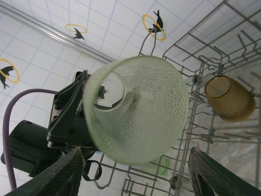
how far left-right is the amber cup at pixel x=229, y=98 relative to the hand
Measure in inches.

6.4 inches to the right

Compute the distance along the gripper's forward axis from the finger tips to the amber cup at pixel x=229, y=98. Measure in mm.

177 millimetres

